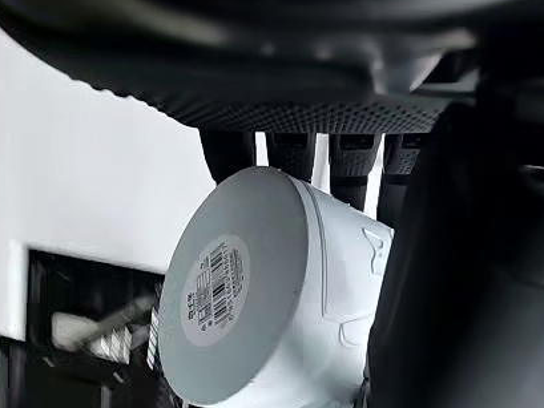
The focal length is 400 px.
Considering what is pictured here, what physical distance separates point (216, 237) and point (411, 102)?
0.07 metres

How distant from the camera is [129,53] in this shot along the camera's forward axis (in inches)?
2.20

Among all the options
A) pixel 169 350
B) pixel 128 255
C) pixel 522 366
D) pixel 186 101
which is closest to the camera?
pixel 522 366

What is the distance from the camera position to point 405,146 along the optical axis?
0.403 ft

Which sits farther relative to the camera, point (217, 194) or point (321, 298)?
point (217, 194)

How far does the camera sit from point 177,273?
12.9 centimetres

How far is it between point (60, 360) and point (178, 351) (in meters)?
0.52

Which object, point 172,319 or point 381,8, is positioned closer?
point 381,8

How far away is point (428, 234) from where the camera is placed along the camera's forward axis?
0.163 feet

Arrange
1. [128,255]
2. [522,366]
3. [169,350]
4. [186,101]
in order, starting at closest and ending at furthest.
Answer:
[522,366], [186,101], [169,350], [128,255]

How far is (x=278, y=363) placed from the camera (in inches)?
3.31

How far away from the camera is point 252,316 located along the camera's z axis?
9.3cm

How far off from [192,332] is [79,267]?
0.90 m

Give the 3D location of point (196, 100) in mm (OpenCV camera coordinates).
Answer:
(-12, -16, 68)

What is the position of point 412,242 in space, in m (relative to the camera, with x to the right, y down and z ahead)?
(0.020, 0.005, 0.053)

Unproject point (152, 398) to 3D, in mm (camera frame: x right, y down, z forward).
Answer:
(-152, 247, 503)

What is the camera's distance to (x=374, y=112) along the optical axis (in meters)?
0.07

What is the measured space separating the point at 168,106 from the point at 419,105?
0.04 m

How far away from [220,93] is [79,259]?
3.125 feet

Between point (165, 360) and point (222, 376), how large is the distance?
0.03m

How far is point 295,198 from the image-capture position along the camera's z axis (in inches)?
3.98

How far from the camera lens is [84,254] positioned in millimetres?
907
